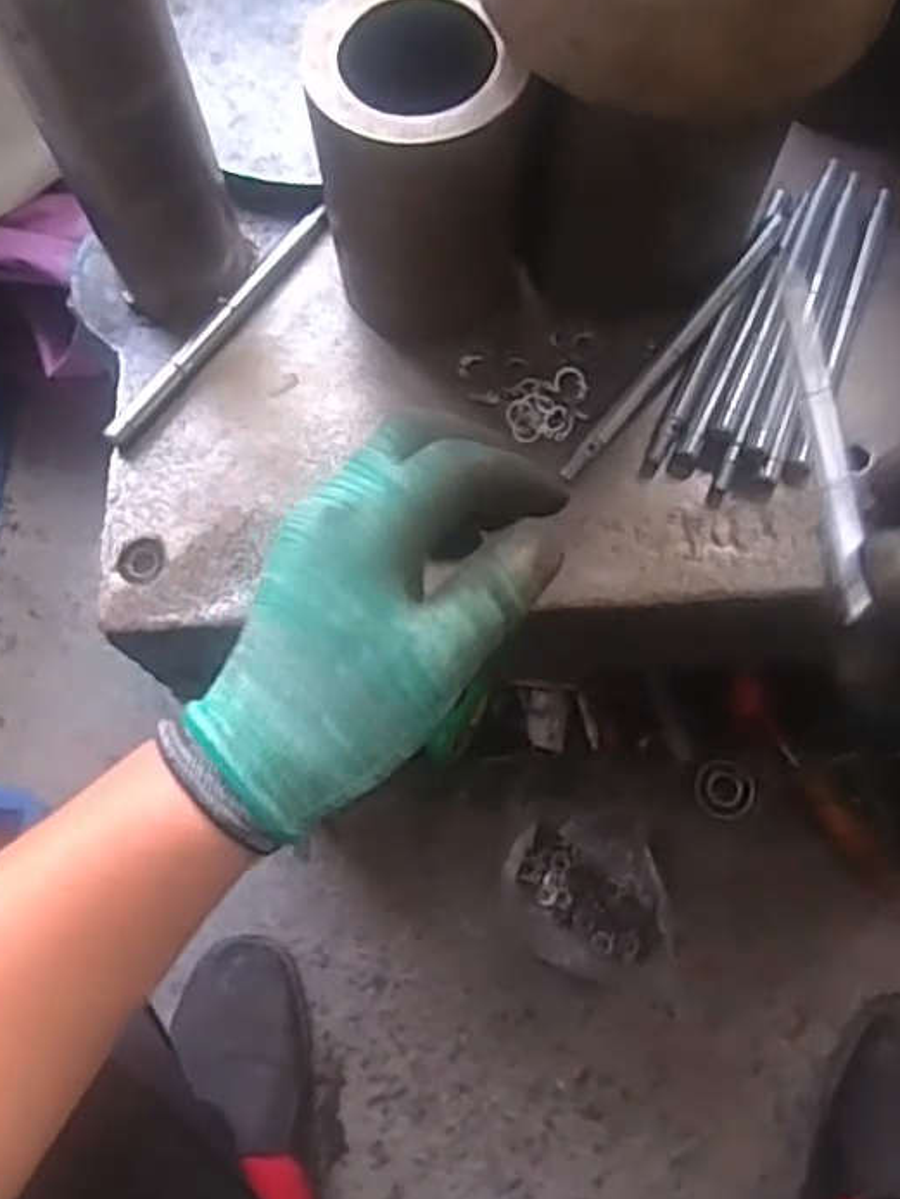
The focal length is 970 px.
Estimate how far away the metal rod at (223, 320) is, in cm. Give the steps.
Opposite edges: (326, 216), (110, 447)
Actual size ~ 15.5 cm
Size in the image = sqrt((326 - 110)**2 + (447 - 216)**2) = 316 px
Distance = focal length * actual size / size in the image = 970 * 15.5 / 316 = 47.6 cm
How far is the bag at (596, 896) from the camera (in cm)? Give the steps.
Opposite edges: (584, 810), (584, 979)
Actual size ~ 13.0 cm
Size in the image = 979 - 810 = 169 px
Distance = focal length * actual size / size in the image = 970 * 13.0 / 169 = 74.6 cm
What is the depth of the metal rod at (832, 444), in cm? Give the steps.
Opposite edges: (794, 265), (857, 622)
Actual size ~ 12.3 cm
Size in the image = sqrt((857 - 794)**2 + (622 - 265)**2) = 363 px
Distance = focal length * actual size / size in the image = 970 * 12.3 / 363 = 32.9 cm
